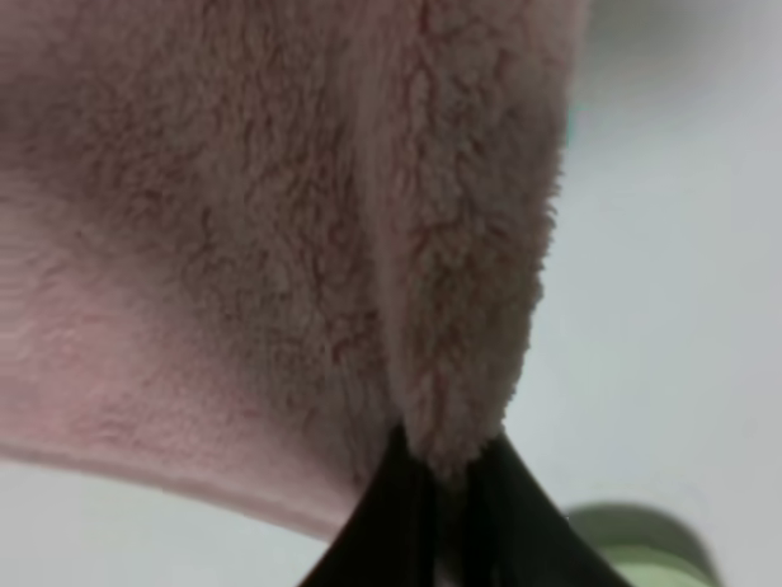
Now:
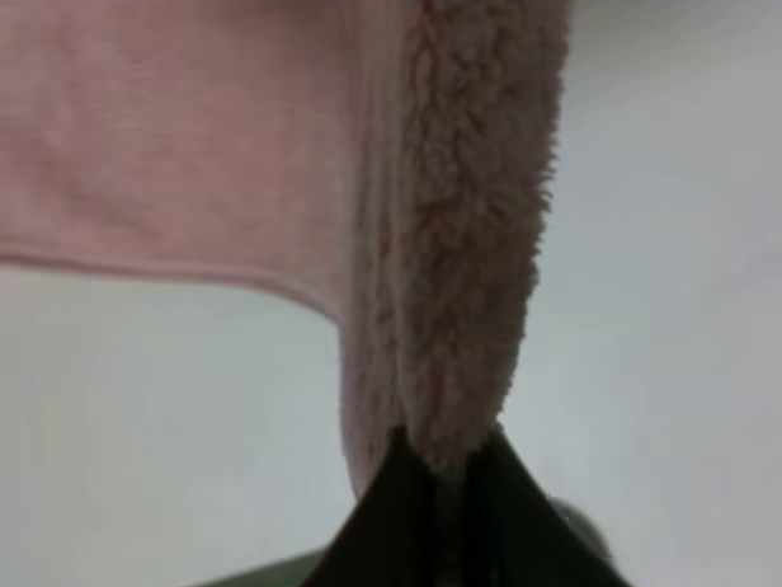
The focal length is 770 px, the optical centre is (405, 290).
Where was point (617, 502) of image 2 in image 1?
[729, 522]
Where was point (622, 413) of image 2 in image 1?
[731, 408]
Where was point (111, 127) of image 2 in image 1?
out of view
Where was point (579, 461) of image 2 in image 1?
[676, 481]
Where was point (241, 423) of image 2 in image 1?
[188, 521]
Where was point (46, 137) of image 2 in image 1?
out of view
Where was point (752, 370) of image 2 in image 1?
out of view
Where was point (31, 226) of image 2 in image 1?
out of view
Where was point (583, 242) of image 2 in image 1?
[661, 175]
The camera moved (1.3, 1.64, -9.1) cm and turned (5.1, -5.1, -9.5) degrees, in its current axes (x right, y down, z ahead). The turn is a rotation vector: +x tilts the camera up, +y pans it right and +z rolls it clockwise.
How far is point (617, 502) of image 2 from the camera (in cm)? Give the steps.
Same point in image 1: (729, 522)
Lens distortion: small
With the camera's turn undone = (729, 522) rotated by (-5.1, 5.1, 9.5) degrees = (773, 671)
Disparity in y = 671 − 502 = 169 px
Pixels from centre = 671 − 290 = 381 px
Depth = (focal length × move down − pixels from centre × move ahead) ÷ disparity = (770 × 1.64 − 381 × (-9.1)) ÷ 169 = (1262.8 − (-3467.1)) ÷ 169 = 4729.9 ÷ 169 = 28.0 cm
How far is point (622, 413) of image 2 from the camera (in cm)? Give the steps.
Same point in image 1: (731, 408)
Lens distortion: small
With the camera's turn undone = (731, 408) rotated by (-5.1, 5.1, 9.5) degrees = (791, 548)
Disparity in x = 791 − 622 = 169 px
Pixels from centre = 791 − 405 = 386 px
Depth = (focal length × move right − pixels from centre × move ahead) ÷ disparity = (770 × 1.3 − 386 × (-9.1)) ÷ 169 = (1001 − (-3512.6)) ÷ 169 = 4513.6 ÷ 169 = 26.7 cm
